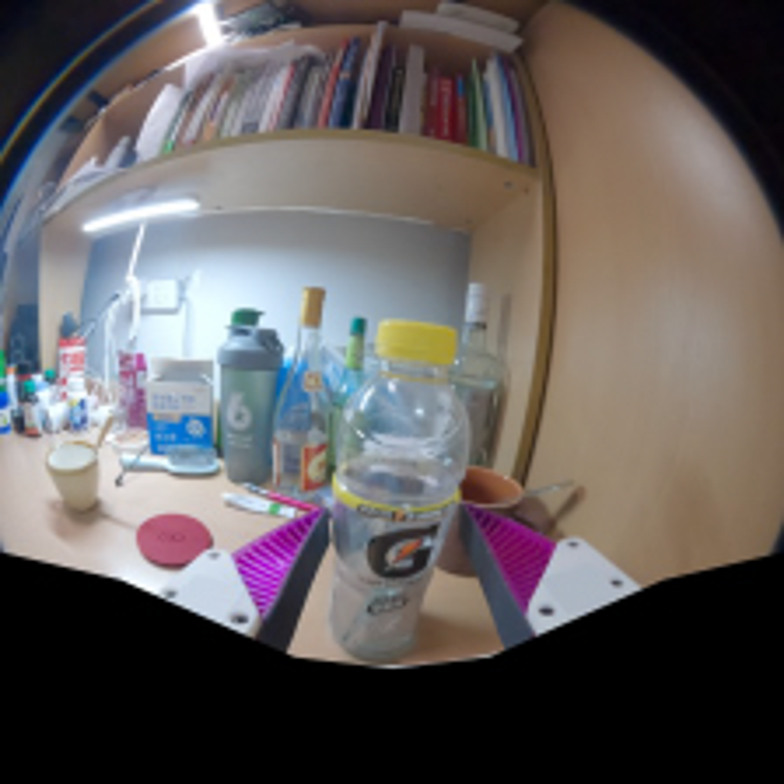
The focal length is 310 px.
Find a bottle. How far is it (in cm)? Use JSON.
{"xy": [404, 435], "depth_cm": 13.1}
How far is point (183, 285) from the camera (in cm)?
60.5
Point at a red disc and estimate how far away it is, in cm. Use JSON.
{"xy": [166, 540], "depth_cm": 22.1}
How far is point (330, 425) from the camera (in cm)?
42.0
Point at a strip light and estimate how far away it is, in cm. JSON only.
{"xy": [180, 204], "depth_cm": 32.3}
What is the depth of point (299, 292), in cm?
66.3
